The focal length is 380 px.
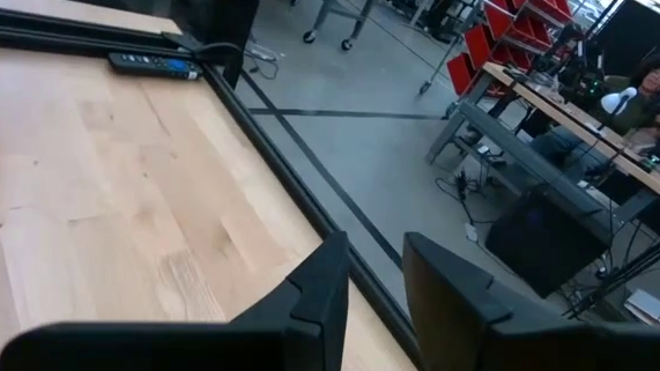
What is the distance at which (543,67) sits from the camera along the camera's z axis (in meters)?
2.625

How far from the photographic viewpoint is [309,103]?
9.036ft

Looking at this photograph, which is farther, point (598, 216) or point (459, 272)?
point (598, 216)

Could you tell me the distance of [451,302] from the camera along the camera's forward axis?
0.227ft

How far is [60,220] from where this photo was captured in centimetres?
34.8

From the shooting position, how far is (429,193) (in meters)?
2.525

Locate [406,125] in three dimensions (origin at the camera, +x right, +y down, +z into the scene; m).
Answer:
(0.670, -0.528, 3.245)

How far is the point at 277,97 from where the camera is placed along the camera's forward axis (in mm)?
2602

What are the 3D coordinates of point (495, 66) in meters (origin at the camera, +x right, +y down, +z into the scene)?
(1.107, -0.797, 2.445)

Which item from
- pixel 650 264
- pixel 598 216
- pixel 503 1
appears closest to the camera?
pixel 598 216

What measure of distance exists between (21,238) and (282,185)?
0.287 meters

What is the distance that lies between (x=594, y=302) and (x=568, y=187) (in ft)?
2.384

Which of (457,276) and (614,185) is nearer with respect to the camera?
(457,276)

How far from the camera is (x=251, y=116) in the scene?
587mm

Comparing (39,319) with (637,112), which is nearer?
(39,319)

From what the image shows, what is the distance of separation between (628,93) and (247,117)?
91.00 inches

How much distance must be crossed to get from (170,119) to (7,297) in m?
0.301

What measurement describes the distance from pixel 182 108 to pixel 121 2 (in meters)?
1.973

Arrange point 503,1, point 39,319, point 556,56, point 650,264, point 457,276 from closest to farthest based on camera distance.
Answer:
point 457,276
point 39,319
point 650,264
point 556,56
point 503,1

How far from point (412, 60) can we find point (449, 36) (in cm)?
163.7

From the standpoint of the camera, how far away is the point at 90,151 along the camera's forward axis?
42.2 cm

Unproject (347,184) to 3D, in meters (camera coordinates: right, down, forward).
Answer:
(0.103, -0.008, 2.179)

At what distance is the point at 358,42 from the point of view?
14.970 ft
